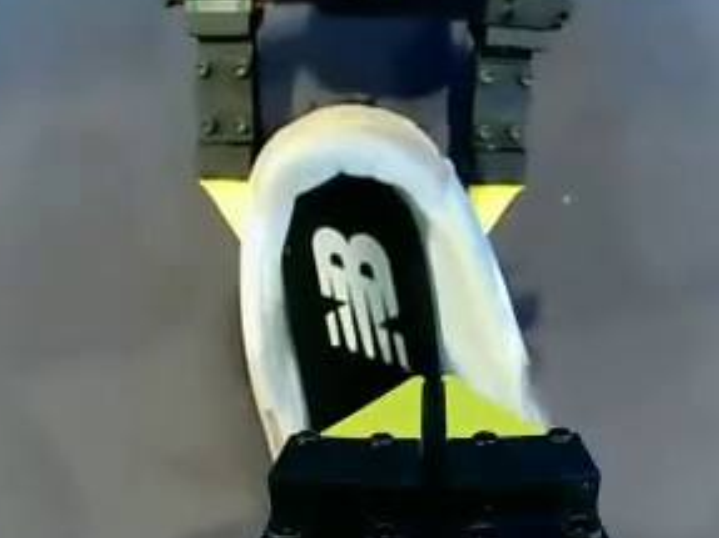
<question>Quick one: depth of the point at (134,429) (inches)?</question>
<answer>9.8 in.</answer>
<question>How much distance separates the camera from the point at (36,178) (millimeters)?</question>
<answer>Somewhere near 251 mm.</answer>
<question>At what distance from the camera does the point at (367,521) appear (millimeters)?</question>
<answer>That's 74 mm.</answer>
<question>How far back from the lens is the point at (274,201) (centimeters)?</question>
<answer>14.4 cm or so.</answer>
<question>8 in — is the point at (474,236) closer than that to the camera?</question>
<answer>Yes</answer>
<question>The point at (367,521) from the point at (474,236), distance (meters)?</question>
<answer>approx 0.102 m</answer>
